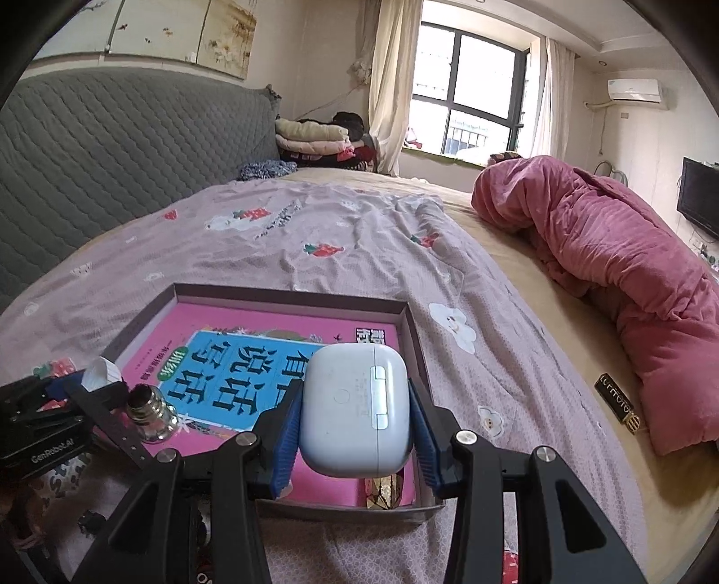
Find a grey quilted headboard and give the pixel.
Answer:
[113, 148]

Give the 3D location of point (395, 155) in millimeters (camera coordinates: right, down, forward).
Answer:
(352, -1452, 2200)

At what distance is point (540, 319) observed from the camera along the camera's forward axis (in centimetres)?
40.3

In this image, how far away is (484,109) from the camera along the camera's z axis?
2.48 metres

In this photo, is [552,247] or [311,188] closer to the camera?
[552,247]

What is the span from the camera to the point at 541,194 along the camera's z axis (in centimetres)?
58.0

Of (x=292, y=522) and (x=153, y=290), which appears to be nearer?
(x=292, y=522)

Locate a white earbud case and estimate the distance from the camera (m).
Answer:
(355, 409), 0.096 m

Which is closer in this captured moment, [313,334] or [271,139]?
[313,334]

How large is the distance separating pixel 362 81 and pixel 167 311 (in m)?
2.86

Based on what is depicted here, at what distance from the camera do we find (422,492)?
5.95 inches

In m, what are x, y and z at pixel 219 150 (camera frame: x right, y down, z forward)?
(-0.630, -0.751, 0.979)

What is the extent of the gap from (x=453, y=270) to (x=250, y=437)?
462 millimetres

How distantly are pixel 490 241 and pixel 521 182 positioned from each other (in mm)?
206

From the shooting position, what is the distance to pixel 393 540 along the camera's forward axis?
0.442 feet

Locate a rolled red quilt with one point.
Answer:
(629, 270)

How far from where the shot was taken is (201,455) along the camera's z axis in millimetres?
67

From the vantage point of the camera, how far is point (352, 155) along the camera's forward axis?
5.581 ft

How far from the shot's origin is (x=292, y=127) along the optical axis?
1.53 metres

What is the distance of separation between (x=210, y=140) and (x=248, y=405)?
4.019ft
